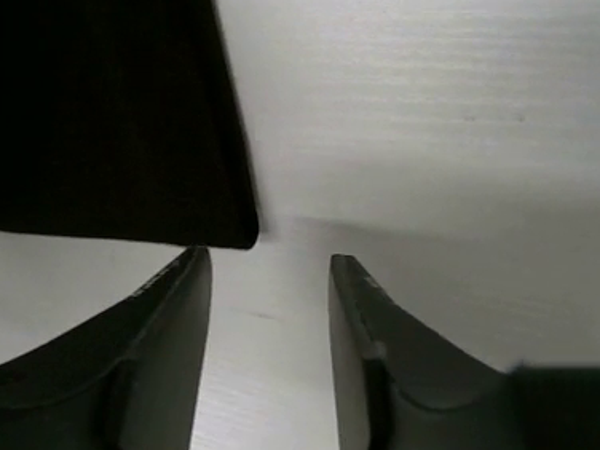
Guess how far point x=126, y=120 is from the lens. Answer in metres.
roughly 0.196 m

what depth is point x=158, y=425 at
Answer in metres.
roughly 0.102 m

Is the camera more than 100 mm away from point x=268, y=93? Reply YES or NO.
YES

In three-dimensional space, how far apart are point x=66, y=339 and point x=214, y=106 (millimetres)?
roughly 101 mm

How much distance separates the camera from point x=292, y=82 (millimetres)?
roughly 170 mm

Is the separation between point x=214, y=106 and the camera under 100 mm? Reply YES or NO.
NO

